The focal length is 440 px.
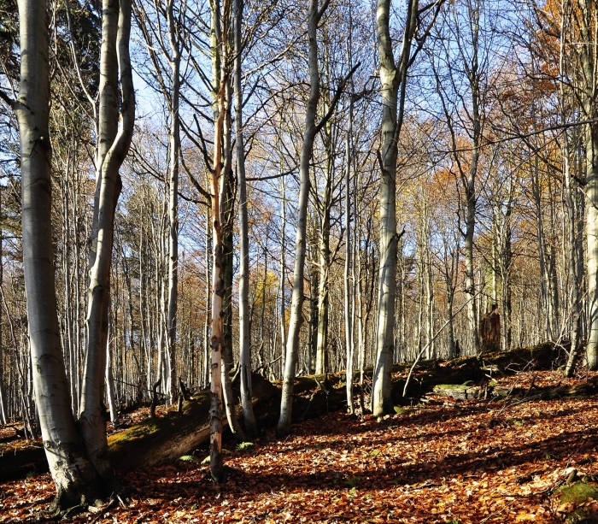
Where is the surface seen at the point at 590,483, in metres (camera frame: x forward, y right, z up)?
(3.30, 2.21, -1.67)

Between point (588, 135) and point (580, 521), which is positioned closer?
point (580, 521)

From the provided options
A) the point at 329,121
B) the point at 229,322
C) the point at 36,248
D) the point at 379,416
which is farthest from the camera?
the point at 329,121

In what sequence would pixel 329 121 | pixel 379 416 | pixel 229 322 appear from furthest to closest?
pixel 329 121
pixel 229 322
pixel 379 416

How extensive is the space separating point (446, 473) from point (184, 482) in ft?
9.41

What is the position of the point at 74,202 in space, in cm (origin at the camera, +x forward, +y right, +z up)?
(795, -409, 109)

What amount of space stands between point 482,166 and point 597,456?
50.4 ft

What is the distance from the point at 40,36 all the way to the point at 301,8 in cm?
672

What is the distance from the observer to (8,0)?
903cm

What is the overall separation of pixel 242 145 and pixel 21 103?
3.08 metres

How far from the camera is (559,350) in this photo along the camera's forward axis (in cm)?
952

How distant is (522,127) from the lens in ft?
30.7

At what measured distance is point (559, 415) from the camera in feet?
20.2

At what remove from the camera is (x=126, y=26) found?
4.81 meters

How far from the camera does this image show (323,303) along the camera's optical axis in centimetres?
1218

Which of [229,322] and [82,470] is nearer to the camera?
[82,470]

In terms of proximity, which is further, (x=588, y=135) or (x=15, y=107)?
(x=588, y=135)

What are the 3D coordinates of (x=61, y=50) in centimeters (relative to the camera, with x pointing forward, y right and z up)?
(820, -446, 398)

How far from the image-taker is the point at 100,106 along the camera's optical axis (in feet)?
15.5

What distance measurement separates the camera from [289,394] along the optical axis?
6637 millimetres

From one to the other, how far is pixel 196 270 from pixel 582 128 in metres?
15.5

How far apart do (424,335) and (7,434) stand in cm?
2438

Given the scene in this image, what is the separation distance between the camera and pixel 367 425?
7016 millimetres
